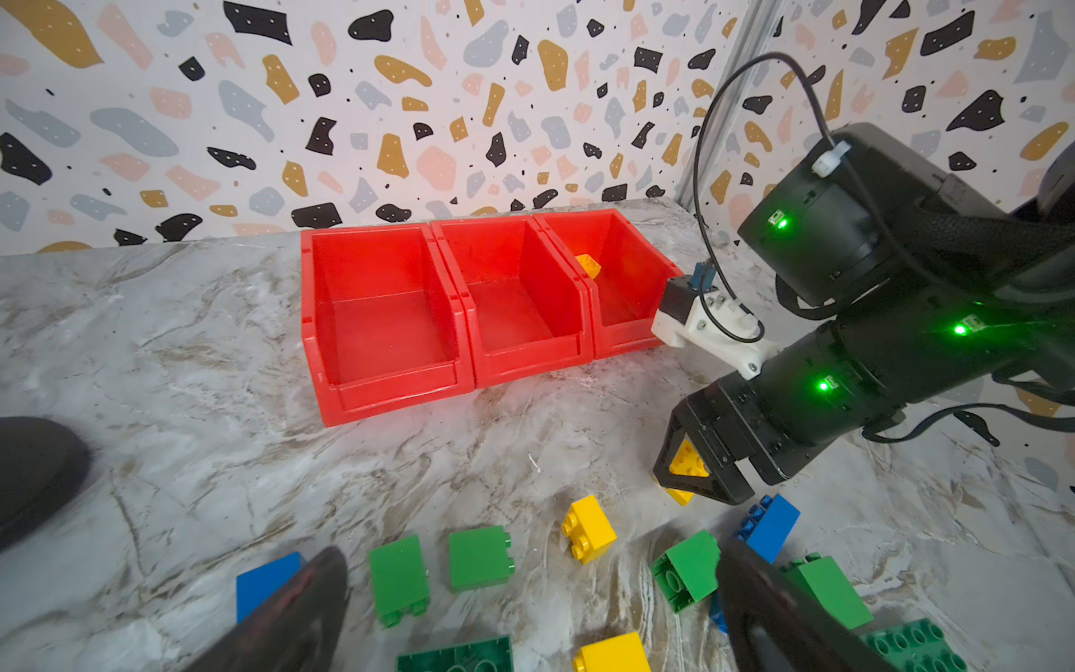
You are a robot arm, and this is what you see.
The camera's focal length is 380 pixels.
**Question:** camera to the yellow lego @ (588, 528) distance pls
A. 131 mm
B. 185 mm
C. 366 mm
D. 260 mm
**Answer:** D. 260 mm

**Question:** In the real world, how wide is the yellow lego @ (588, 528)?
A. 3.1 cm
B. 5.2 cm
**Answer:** A. 3.1 cm

